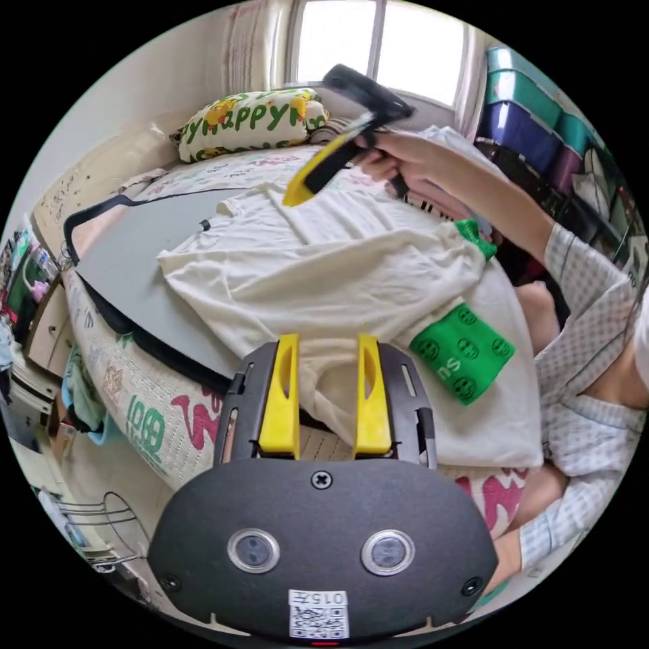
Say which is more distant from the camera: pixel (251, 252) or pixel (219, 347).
Pixel (251, 252)
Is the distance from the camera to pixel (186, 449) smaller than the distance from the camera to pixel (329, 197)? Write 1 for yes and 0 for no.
1
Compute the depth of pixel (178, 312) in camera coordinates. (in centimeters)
22.6 cm
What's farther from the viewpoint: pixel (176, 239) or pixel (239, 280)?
Pixel (176, 239)
